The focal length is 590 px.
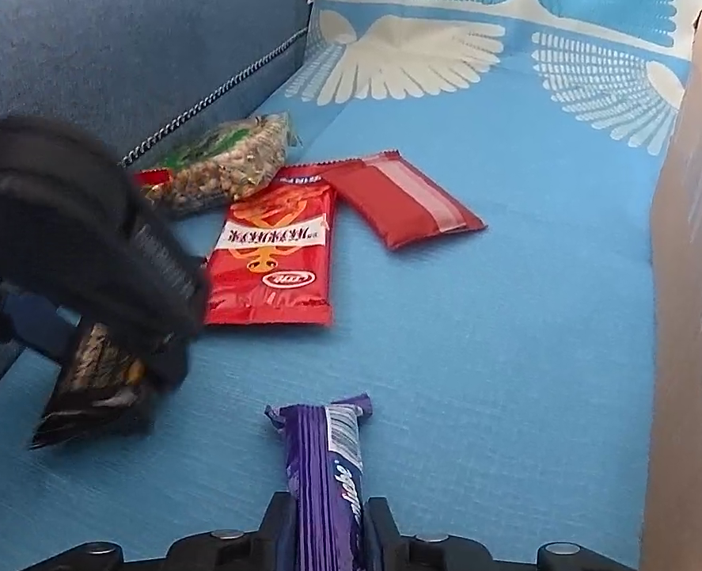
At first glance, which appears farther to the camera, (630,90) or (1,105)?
(630,90)

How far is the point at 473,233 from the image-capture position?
0.989 ft

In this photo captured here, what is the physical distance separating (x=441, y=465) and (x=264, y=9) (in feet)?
1.225

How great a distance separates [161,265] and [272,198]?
18.4 cm

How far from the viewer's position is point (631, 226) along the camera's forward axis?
0.309 metres

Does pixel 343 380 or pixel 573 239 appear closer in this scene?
pixel 343 380

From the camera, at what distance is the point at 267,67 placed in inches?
17.61

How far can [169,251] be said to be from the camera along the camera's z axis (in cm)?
14.2

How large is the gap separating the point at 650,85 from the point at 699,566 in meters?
0.436

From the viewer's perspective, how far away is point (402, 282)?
0.273 metres

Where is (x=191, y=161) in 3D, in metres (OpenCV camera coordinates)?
(-0.088, -0.071, 0.319)

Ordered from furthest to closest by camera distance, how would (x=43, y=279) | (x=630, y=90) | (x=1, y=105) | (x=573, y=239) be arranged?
(x=630, y=90)
(x=573, y=239)
(x=1, y=105)
(x=43, y=279)

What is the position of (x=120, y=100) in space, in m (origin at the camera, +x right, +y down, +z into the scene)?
(-0.125, -0.106, 0.300)

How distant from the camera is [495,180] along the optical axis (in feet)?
1.126

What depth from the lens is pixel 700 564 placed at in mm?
117

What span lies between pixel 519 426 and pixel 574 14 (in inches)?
15.94

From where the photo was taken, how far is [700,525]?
0.126m
